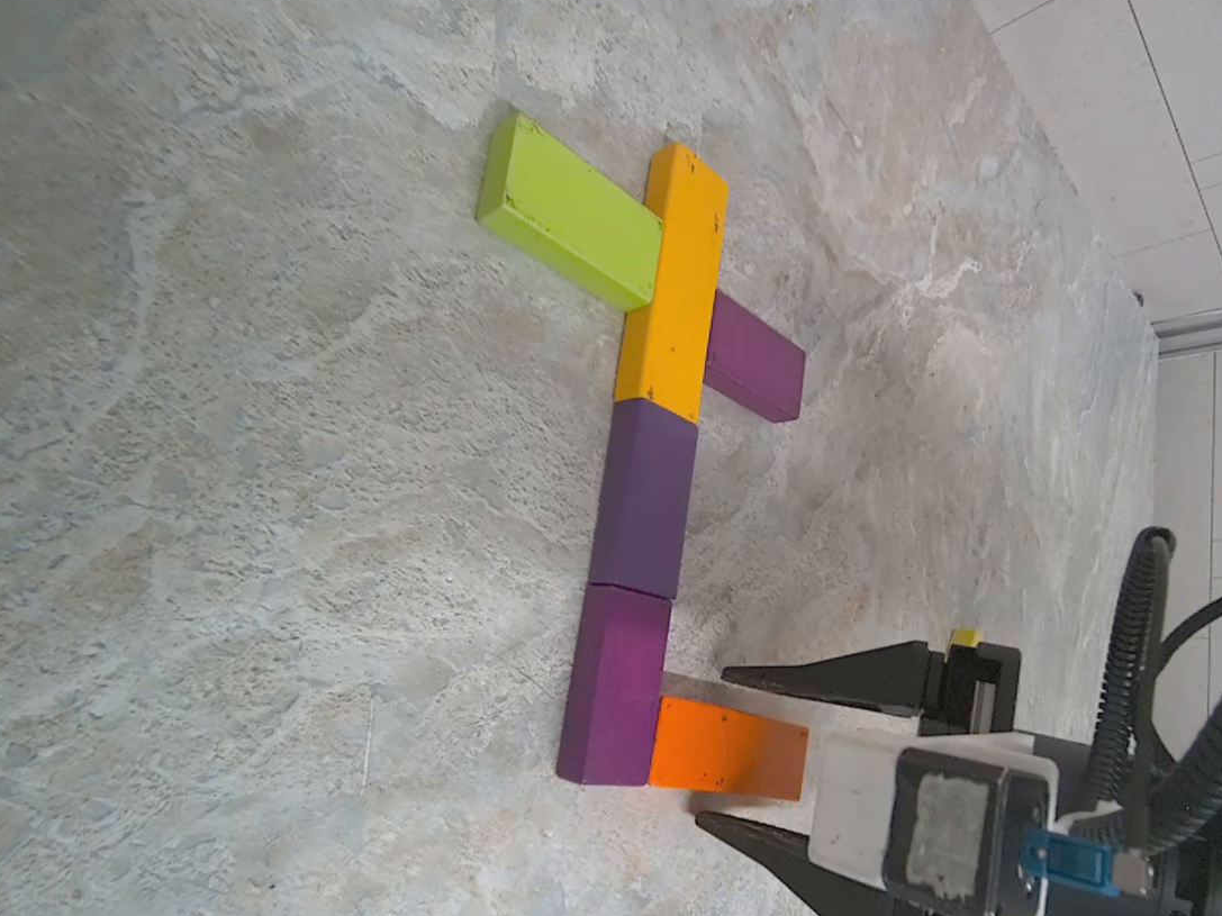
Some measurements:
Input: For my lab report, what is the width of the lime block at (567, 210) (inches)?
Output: 1.3 in
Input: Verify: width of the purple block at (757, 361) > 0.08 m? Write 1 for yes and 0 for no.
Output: 0
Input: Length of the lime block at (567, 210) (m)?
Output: 0.063 m
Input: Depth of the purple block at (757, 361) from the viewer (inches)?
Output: 11.7 in
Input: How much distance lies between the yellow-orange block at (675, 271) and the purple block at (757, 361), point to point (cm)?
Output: 5.1 cm
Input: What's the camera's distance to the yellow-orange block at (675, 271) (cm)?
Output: 26.4 cm
